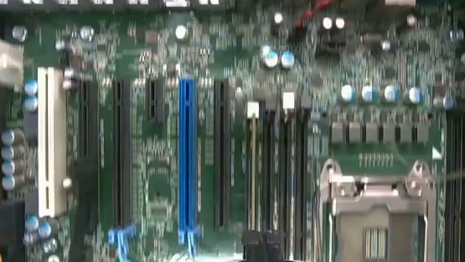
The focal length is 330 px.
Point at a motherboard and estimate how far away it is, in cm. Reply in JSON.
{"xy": [183, 130], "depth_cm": 19.7}
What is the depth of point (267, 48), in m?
0.20
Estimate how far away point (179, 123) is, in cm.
19.7
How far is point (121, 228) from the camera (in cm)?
19.7
